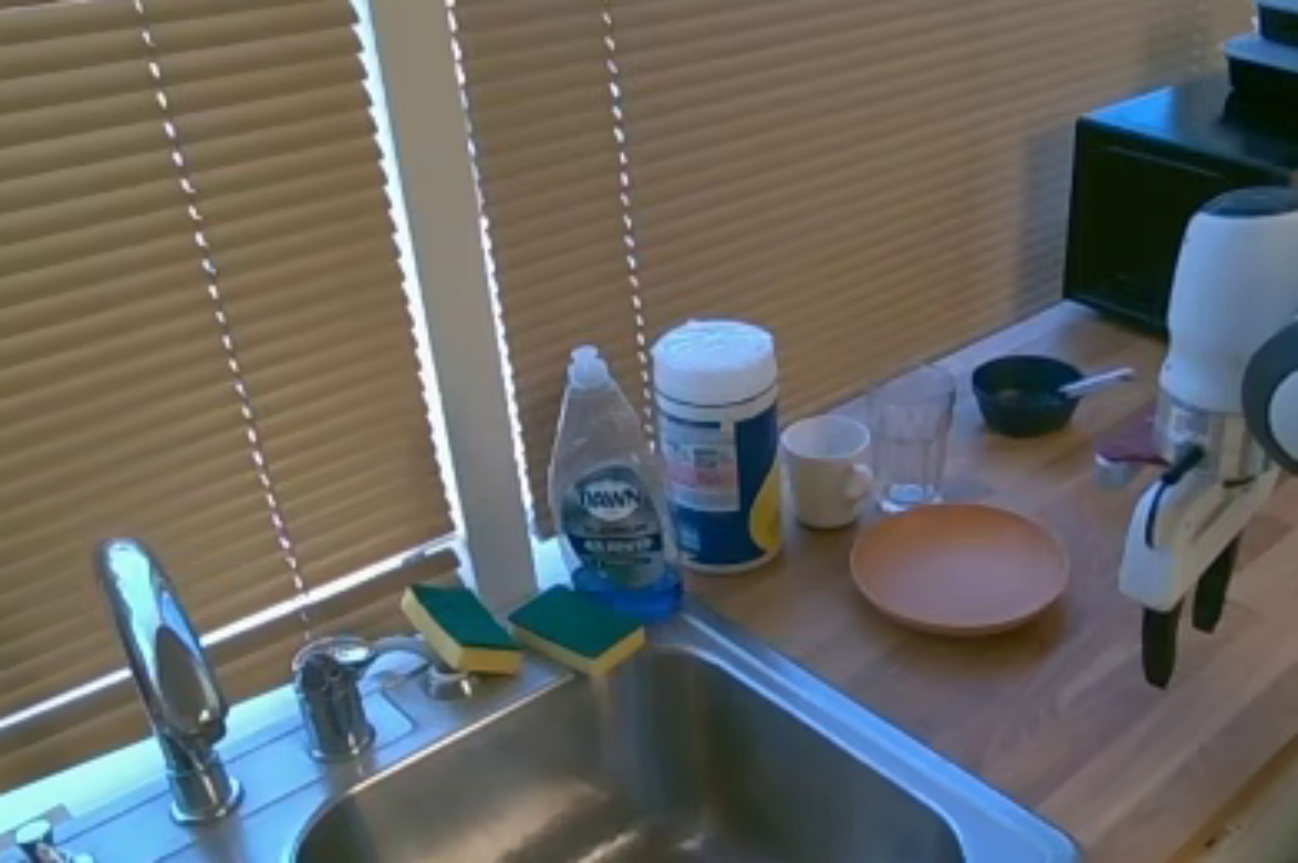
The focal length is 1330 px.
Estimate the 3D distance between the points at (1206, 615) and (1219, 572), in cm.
4.1
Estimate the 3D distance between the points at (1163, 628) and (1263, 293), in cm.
24.9
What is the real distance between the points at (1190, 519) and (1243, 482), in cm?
6.4
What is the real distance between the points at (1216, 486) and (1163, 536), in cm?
6.1
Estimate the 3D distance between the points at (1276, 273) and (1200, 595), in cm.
29.9
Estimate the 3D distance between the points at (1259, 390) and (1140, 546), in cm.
14.9
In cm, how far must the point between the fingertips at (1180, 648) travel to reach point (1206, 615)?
4.2
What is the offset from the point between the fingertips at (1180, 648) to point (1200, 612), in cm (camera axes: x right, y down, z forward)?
2.2, -2.5, 2.5
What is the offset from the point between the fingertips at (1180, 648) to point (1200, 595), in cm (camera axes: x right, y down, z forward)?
2.0, -3.8, 1.9
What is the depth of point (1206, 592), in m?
1.008
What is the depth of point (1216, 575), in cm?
99.7
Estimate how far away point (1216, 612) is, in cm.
101.0
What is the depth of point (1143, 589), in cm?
86.8
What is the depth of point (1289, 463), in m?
0.754
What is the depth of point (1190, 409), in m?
0.860
